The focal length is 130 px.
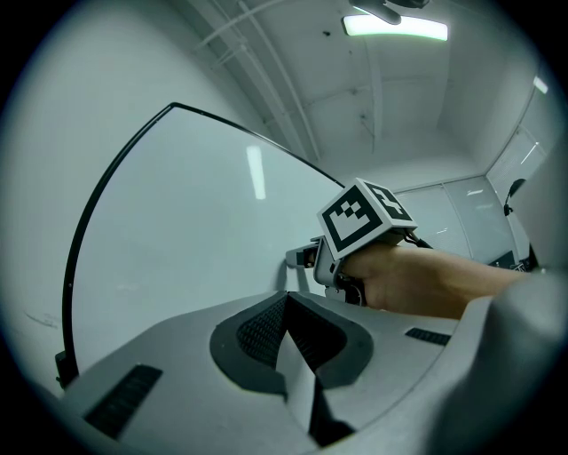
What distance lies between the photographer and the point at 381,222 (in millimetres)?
97

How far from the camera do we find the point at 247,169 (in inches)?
11.21

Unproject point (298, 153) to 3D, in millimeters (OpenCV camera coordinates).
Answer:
(231, -1239, 2105)

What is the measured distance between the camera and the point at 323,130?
1989 mm

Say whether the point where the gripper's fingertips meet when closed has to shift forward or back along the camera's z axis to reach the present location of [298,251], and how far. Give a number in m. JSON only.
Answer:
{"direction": "forward", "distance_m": 0.089}

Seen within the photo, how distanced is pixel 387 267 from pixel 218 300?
20.9cm

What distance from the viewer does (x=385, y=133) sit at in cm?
190.6

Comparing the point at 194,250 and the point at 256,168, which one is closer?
the point at 194,250

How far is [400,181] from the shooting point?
1.641 m

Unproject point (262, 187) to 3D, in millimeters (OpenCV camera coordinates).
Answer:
(-51, -88, 291)

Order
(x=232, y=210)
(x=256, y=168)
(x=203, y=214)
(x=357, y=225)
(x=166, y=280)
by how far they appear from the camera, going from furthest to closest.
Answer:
1. (x=256, y=168)
2. (x=232, y=210)
3. (x=203, y=214)
4. (x=166, y=280)
5. (x=357, y=225)

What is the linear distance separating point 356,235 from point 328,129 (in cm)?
260.3

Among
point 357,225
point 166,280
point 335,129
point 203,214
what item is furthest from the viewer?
point 335,129

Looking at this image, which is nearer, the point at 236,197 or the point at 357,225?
the point at 357,225

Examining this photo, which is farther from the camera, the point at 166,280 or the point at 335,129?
the point at 335,129

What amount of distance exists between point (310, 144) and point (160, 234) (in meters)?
2.569

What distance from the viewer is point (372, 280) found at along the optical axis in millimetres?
114

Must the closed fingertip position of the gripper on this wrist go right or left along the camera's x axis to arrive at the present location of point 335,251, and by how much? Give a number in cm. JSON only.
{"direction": "right", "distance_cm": 4.3}

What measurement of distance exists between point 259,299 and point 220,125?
1.317 feet

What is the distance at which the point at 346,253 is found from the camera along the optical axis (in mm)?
118

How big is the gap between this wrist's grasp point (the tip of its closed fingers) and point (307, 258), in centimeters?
8.0

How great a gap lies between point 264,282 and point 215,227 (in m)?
0.122

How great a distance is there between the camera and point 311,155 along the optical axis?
2381 mm

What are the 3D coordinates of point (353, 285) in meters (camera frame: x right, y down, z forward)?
(0.078, 0.068, 0.135)

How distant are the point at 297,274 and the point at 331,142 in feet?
8.840

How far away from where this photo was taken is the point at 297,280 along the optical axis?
25.7 centimetres

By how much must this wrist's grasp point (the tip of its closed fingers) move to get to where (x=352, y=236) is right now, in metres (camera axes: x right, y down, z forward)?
(0.055, -0.044, 0.006)
